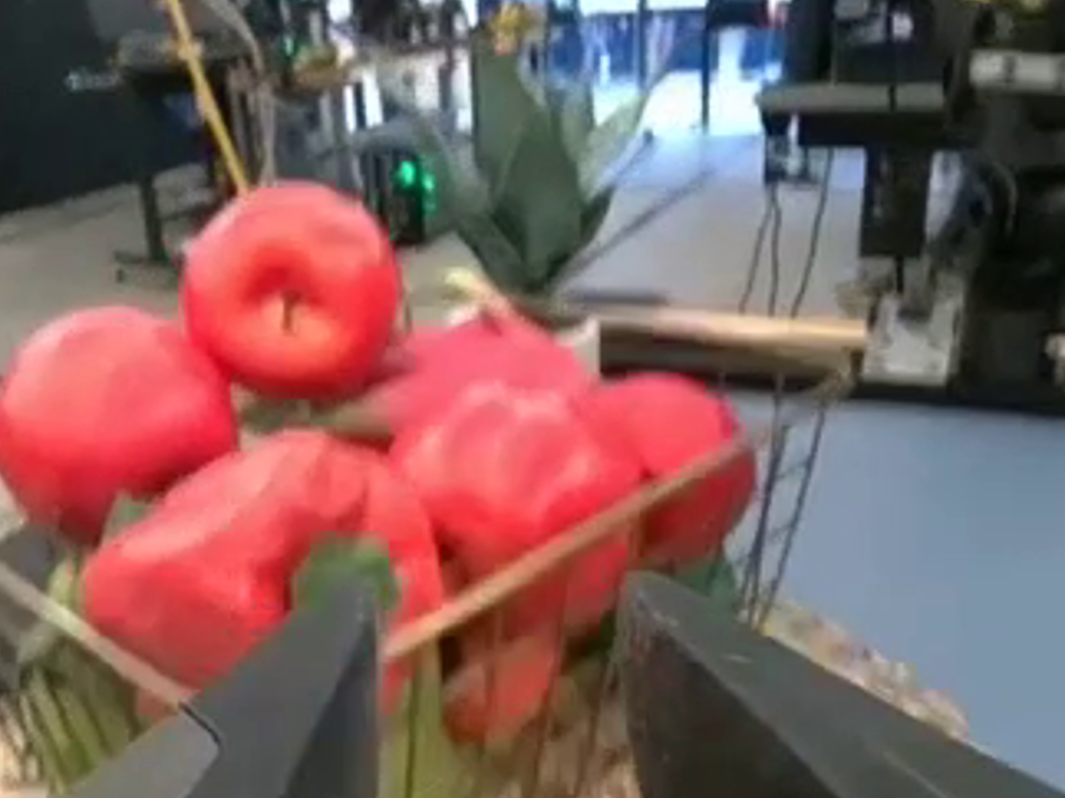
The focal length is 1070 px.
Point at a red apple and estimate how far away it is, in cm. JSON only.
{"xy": [291, 262], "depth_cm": 36.4}
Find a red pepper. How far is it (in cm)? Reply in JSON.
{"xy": [186, 582], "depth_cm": 22.8}
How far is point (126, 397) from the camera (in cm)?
33.3
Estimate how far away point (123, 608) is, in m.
0.24
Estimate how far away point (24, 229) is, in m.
5.45
